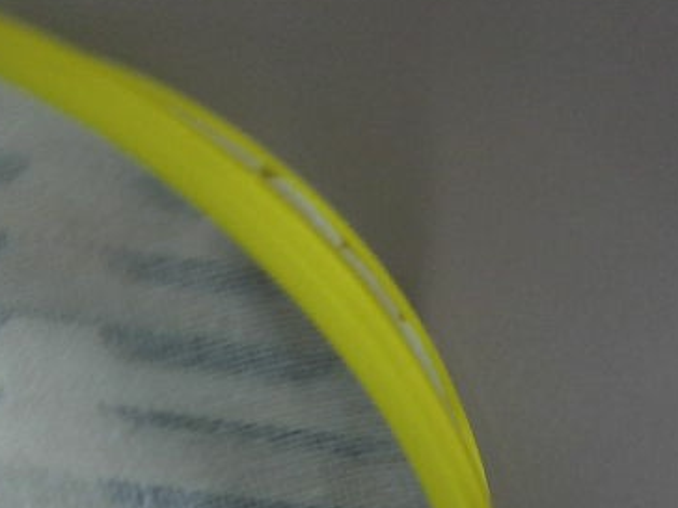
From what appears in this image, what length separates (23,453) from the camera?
0.570 feet

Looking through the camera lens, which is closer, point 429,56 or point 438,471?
point 438,471

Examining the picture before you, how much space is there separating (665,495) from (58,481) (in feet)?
0.41

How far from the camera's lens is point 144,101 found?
0.406 feet

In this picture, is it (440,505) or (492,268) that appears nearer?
(440,505)

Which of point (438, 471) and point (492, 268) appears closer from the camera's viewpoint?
point (438, 471)

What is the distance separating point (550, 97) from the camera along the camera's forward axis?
174mm

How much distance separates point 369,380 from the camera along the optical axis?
124mm

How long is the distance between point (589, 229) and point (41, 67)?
0.11 meters

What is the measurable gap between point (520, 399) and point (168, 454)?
0.236 feet

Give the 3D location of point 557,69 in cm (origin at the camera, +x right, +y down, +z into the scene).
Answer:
(4.4, -3.7, 17.3)

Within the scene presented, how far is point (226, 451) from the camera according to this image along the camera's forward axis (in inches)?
6.60

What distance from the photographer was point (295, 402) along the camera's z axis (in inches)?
6.44

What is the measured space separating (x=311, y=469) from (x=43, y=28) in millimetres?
105

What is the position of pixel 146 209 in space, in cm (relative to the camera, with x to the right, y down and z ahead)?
(-3.5, -0.8, 16.3)

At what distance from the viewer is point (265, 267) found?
12.4 centimetres

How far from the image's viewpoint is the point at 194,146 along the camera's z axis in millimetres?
122

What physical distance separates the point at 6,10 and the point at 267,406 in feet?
0.32

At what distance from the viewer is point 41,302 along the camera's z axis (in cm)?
17.0

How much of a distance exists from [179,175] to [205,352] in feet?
0.17

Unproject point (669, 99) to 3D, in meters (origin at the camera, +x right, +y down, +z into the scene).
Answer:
(0.067, -0.031, 0.171)
